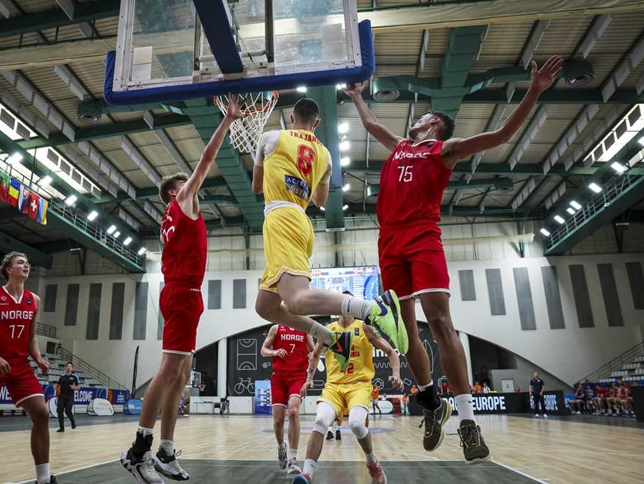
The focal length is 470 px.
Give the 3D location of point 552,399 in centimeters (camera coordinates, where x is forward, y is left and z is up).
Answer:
(1957, -940, -642)

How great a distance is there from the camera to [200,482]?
437 centimetres

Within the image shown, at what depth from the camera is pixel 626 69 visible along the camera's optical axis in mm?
14534

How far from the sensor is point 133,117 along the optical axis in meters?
16.5

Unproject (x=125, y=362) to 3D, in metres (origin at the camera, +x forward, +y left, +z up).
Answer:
(25.65, 10.82, -6.62)

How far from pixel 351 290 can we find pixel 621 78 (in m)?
12.8

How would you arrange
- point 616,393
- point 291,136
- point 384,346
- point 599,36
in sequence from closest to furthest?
point 291,136 < point 384,346 < point 599,36 < point 616,393

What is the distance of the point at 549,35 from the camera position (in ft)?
44.6

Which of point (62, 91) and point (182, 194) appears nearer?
point (182, 194)

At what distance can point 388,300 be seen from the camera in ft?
10.1

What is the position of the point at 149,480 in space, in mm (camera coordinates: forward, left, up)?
(3303, 1221, -1682)

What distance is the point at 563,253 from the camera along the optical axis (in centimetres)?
2553

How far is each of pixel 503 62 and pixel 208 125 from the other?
9372mm

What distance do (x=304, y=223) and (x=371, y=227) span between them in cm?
2362

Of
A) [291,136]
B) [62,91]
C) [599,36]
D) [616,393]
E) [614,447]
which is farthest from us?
[616,393]

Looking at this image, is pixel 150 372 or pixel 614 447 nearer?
pixel 614 447

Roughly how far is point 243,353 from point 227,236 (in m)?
6.90

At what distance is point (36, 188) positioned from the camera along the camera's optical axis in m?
20.3

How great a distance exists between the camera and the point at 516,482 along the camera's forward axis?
178 inches

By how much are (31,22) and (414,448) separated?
13109 millimetres

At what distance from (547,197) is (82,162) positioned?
2294 centimetres

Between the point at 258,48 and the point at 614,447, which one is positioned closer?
the point at 258,48

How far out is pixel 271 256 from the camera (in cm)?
334
